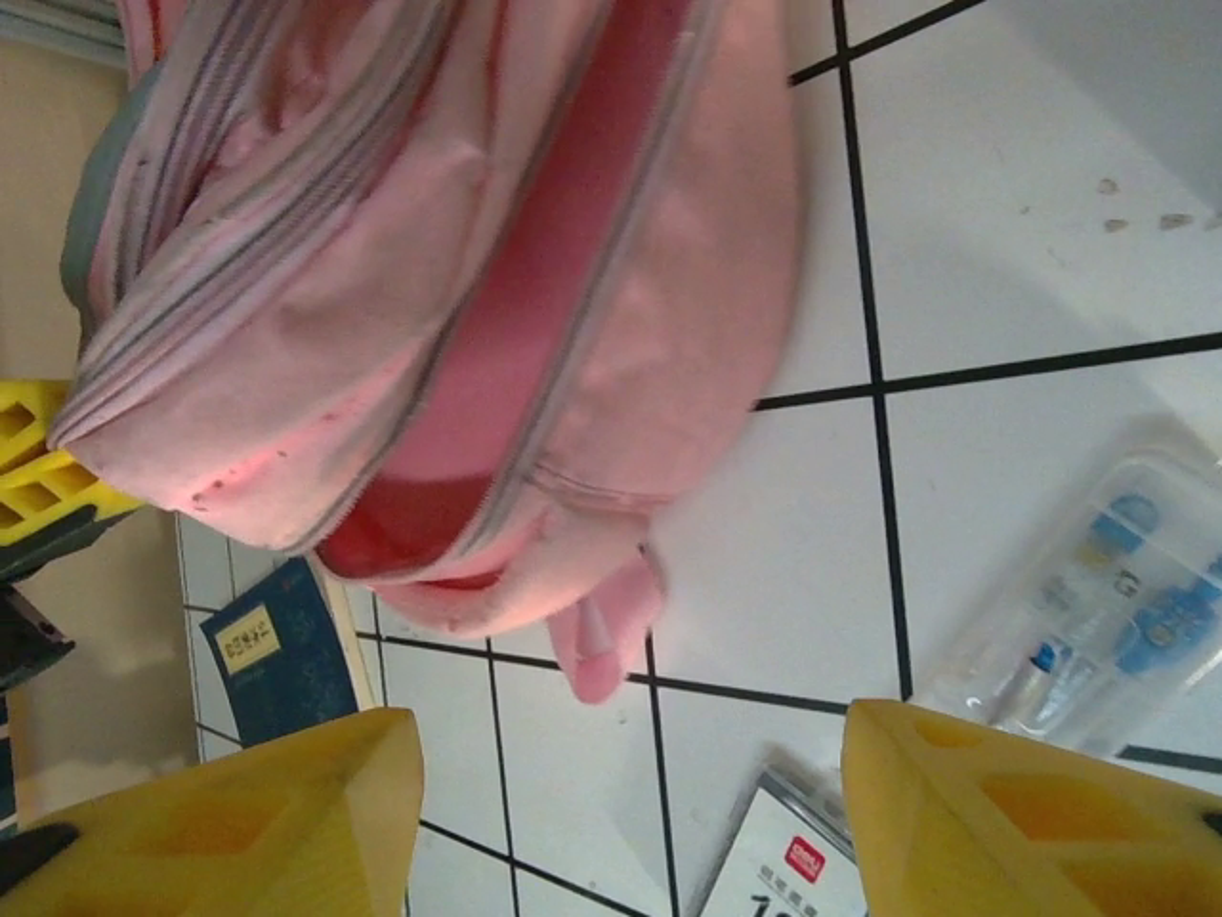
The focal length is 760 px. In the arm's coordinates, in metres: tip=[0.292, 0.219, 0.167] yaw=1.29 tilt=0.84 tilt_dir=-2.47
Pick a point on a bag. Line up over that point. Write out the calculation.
Bag: pixel (440, 287)
Spot straight below the gripper: (1001, 577)
Gap right in the picture ≈ -0.097 m
Gap up in the picture ≈ 0.078 m
Picture right, in the arm's axes = (cos(yaw), sin(yaw)) = (cos(1.29), sin(1.29)) = (0.277, 0.961)
Picture up, in the arm's axes = (-sin(yaw), cos(yaw)) = (-0.961, 0.277)
Move = gap right × picture right + gap up × picture up = -0.097 × (0.277, 0.961) + 0.078 × (-0.961, 0.277) = (-0.102, -0.072) m
Target = tip + move = (0.292, 0.219) + (-0.102, -0.072) = (0.190, 0.147) m
Distance to move = √((-0.102)² + (-0.072)²) = 0.125 m
Lined up already (within 0.02 m)? 0.125 ≥ 0.02, so no
